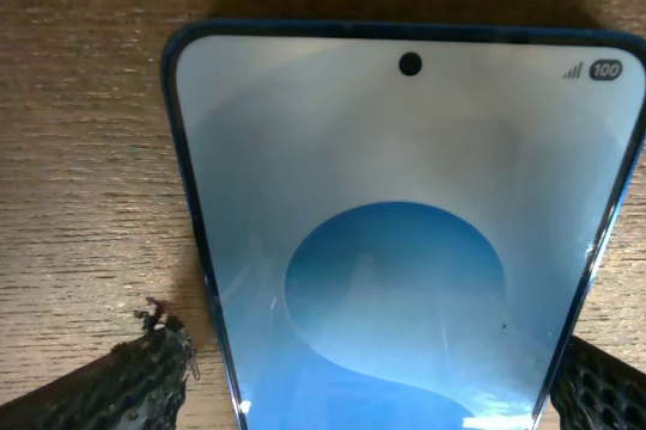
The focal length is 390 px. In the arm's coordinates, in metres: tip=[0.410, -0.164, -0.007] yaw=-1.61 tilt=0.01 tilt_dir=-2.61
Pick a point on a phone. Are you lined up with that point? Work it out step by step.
Phone: at (407, 154)
Spot straight below the gripper: (371, 353)
Error right in the image ≈ 0.006 m
Error up in the image ≈ 0.053 m
Image right, in the arm's axes = (cos(yaw), sin(yaw)) = (cos(-1.61), sin(-1.61)) = (-0.039, -0.999)
Image up, in the arm's axes = (-sin(yaw), cos(yaw)) = (0.999, -0.039)
Move = error right × image right + error up × image up = 0.006 × (-0.039, -0.999) + 0.053 × (0.999, -0.039) = (0.053, -0.008) m
Goal = tip + move = (0.410, -0.164) + (0.053, -0.008) = (0.463, -0.172) m
Length of the move = √(0.053² + (-0.008)²) = 0.054 m
Lined up (within 0.02 m)? 0.054 ≥ 0.02, so no
